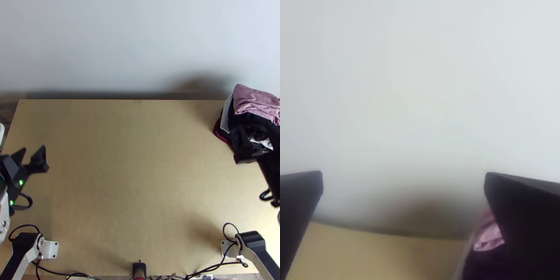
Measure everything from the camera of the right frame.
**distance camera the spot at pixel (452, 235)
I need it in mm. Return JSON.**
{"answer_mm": 731}

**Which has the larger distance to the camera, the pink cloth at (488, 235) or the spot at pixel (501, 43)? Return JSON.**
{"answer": "spot at pixel (501, 43)"}

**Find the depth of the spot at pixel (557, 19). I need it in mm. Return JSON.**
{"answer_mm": 522}

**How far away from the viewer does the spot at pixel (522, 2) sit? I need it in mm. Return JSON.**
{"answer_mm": 519}

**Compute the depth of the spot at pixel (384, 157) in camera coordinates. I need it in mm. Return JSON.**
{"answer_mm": 669}

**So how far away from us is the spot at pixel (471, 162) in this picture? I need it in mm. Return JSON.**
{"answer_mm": 653}

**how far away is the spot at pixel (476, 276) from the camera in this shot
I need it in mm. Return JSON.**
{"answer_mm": 335}

